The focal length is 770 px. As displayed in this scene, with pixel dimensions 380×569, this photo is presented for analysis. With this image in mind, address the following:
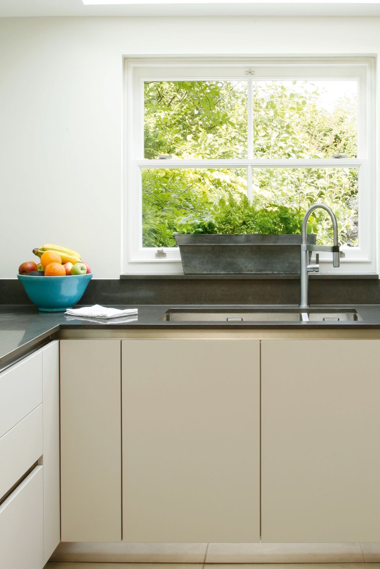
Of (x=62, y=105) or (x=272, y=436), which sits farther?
(x=62, y=105)

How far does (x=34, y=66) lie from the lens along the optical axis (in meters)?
3.48

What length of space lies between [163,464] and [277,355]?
1.90 feet

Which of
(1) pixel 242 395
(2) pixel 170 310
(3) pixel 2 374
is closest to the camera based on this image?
(3) pixel 2 374

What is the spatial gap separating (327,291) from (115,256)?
3.18ft

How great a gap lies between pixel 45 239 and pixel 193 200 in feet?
2.30

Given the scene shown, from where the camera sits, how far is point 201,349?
288 cm

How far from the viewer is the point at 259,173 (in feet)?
11.8

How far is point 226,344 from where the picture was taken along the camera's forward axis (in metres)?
2.87

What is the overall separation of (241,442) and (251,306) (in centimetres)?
71

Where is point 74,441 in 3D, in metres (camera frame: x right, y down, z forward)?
(-0.42, 0.58, 2.95)

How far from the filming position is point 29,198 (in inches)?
139

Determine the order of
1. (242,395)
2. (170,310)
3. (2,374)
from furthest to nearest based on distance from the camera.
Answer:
(170,310)
(242,395)
(2,374)

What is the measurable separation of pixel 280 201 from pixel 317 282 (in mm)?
431

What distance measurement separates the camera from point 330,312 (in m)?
3.34

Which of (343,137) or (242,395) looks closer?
(242,395)

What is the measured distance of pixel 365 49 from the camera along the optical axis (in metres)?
3.35

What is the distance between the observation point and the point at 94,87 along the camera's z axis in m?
3.46

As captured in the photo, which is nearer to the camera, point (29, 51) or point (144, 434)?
point (144, 434)

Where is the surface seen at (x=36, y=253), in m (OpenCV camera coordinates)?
(-0.65, -0.14, 3.34)

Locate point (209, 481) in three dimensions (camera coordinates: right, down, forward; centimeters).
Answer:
(7, 72, 291)

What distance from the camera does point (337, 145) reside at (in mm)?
3542

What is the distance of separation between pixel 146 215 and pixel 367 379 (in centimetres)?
137
